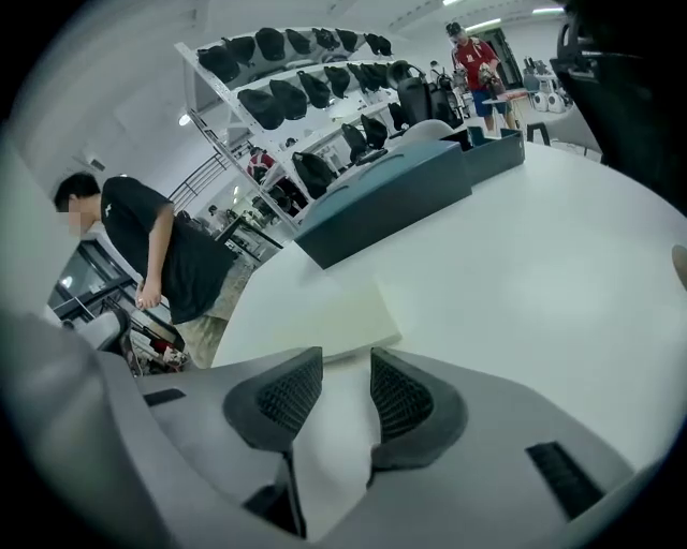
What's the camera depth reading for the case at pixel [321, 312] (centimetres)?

18.7 cm

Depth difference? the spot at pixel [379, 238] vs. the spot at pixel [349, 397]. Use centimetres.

11.4 cm

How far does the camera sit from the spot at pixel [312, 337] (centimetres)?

16.9 cm

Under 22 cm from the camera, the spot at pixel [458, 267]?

yes

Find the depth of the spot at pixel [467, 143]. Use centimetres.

22.5 cm

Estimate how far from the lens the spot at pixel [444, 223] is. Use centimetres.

17.3 cm

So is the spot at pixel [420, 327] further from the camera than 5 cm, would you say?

yes

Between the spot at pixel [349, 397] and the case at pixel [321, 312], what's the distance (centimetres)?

9.8 cm

